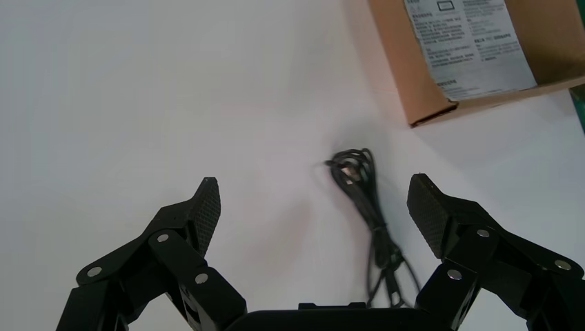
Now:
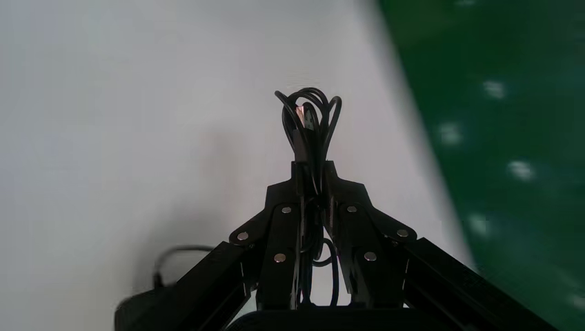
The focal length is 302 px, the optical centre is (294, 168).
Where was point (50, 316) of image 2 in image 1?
out of view
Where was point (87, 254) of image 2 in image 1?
out of view
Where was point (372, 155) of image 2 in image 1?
out of view
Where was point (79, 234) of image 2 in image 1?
out of view
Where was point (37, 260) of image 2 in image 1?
out of view
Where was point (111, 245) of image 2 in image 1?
out of view
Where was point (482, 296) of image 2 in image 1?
on the gripper
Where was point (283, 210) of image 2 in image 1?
on the gripper
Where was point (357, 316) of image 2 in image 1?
on the gripper
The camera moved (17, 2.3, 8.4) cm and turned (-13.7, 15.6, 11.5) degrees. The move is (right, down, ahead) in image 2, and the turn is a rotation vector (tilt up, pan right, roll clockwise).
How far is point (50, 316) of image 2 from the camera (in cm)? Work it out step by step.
Match in image 1: out of view, so can't triangulate
Estimated depth ~ 18.4 cm
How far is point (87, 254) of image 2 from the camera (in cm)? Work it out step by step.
Match in image 1: out of view, so can't triangulate
Estimated depth ~ 19.5 cm
